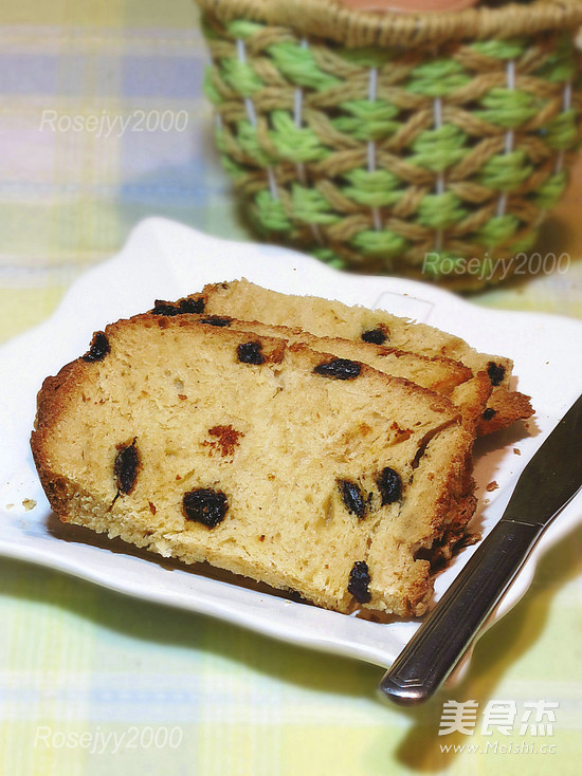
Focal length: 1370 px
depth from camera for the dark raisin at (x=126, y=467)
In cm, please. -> 34.4 centimeters.
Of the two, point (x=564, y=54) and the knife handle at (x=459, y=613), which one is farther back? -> Point (x=564, y=54).
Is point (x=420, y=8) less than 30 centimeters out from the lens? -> No.
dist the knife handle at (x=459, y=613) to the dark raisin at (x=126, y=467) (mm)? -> 92 millimeters.
